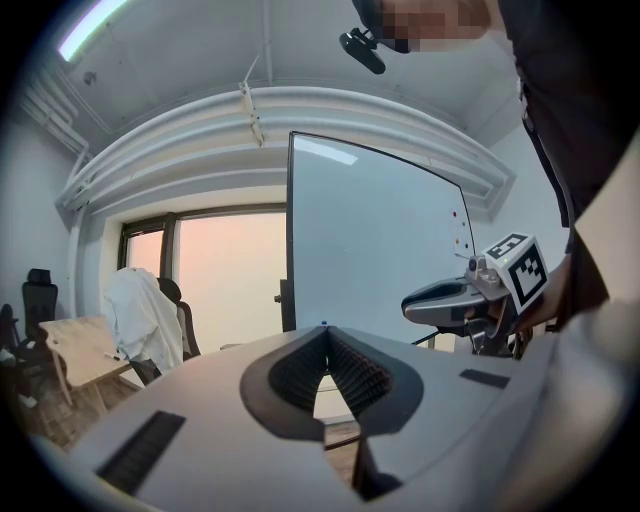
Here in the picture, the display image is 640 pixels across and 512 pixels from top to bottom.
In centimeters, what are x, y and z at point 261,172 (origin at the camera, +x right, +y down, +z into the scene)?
(-45.7, -61.1, 99.6)

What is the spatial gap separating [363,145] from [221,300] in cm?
149.3

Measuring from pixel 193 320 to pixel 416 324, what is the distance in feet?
5.504

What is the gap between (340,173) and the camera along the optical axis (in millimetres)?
534

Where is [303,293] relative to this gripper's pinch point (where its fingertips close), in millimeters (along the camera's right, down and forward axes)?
(-66, 63, 329)

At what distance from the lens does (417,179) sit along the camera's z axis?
0.680 meters

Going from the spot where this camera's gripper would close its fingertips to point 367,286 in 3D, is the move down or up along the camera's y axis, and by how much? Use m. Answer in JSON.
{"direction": "down", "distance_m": 0.057}

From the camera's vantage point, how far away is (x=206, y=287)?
1122 millimetres

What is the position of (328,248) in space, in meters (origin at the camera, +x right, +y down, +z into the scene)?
(0.017, -0.020, 0.481)

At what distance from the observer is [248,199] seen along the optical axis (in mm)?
1137

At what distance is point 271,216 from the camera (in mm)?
1306

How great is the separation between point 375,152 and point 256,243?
111.3 centimetres

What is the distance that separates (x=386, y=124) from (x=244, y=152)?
0.996 metres

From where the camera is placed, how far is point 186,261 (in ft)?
3.651

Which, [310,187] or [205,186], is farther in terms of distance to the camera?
[205,186]

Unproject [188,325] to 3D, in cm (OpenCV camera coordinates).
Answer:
(-82.9, 43.8, 69.7)

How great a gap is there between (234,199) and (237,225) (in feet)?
0.808

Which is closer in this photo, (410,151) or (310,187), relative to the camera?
(310,187)

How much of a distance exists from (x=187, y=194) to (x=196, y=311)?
99.8 cm

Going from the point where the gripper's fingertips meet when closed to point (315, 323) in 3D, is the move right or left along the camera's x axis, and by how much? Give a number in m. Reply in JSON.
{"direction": "left", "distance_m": 0.031}

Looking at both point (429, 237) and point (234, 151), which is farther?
point (234, 151)

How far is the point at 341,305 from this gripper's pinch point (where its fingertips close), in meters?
0.379

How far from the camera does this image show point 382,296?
52.0cm

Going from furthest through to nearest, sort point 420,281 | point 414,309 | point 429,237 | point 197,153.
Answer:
point 197,153 > point 429,237 > point 420,281 > point 414,309

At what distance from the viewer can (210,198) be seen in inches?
39.51

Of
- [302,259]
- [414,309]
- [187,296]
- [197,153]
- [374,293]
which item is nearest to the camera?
[414,309]

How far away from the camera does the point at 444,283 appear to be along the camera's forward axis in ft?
0.627
